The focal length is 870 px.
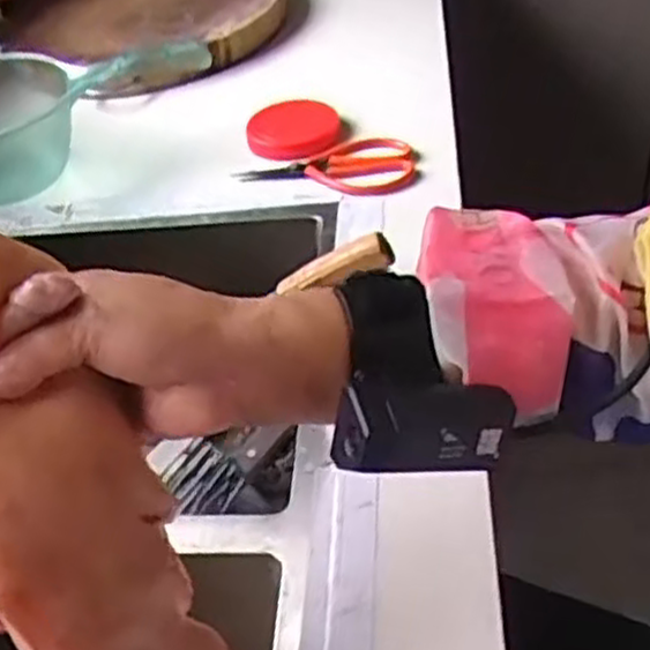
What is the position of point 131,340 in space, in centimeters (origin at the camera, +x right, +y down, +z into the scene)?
(-7.4, 0.6, 32.8)

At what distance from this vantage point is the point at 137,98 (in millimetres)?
912

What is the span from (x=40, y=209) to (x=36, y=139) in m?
0.08

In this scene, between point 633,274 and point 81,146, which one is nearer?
point 633,274

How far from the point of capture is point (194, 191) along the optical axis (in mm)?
770

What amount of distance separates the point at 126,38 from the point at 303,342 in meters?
0.85

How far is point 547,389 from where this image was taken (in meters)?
0.36

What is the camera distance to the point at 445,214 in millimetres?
389

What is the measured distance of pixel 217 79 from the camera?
36.25 inches

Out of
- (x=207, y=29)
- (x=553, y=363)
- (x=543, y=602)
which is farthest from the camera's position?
(x=207, y=29)

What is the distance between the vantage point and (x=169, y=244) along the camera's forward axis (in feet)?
2.48

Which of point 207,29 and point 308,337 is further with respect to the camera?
point 207,29

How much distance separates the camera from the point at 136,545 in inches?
13.93

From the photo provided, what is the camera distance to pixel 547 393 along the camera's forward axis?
1.198 feet

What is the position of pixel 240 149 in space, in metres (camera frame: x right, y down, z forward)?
(-0.086, -0.178, 0.894)

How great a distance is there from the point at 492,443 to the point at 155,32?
0.83 m

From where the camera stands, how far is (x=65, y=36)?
1.16 metres

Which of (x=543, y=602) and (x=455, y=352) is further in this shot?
(x=543, y=602)

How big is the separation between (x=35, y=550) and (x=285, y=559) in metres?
0.18

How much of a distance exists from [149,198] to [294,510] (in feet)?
1.24

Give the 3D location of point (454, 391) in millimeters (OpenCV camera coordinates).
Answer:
(51, 27, 343)

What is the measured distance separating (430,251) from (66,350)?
15.5 cm

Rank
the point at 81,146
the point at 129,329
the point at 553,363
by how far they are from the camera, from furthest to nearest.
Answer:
the point at 81,146, the point at 553,363, the point at 129,329
